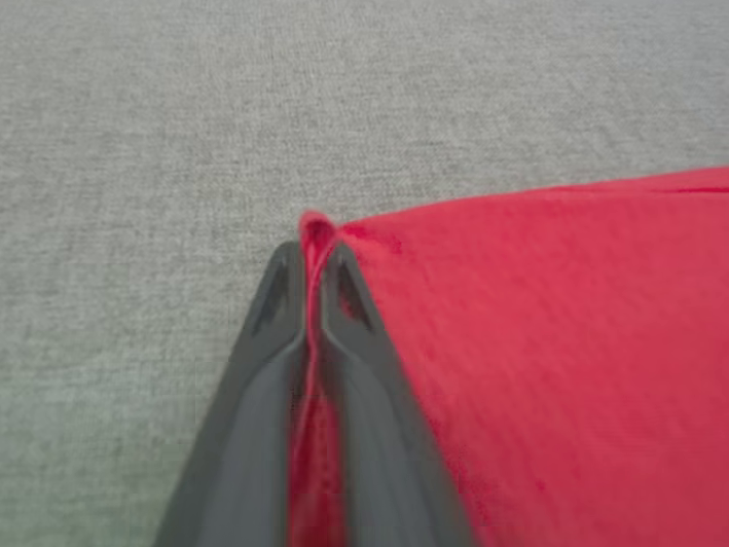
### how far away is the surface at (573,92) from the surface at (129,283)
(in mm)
124 millimetres

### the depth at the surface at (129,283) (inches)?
3.8 inches

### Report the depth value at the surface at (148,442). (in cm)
8.1 centimetres

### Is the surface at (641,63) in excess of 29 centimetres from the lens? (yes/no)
no

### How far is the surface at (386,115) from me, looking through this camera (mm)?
128 millimetres

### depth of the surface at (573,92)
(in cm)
13.9 centimetres

